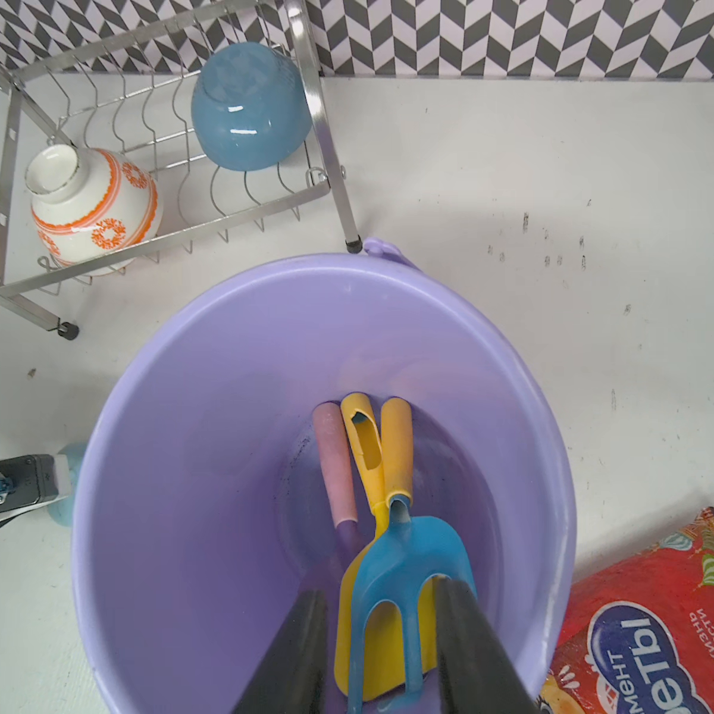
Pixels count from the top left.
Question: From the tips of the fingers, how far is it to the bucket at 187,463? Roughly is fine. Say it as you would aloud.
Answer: Sixteen centimetres.

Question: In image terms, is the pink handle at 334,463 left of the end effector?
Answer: Yes.

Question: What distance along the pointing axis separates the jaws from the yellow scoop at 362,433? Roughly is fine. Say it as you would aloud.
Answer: Seventeen centimetres.

